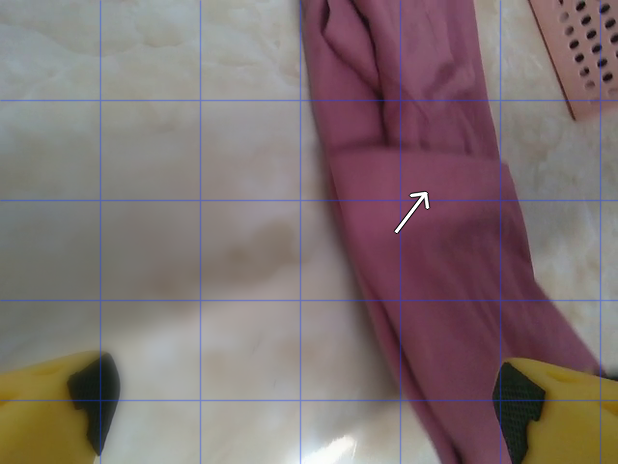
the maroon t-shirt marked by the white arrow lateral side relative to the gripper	Right
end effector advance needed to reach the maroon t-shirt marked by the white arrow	15.0 cm
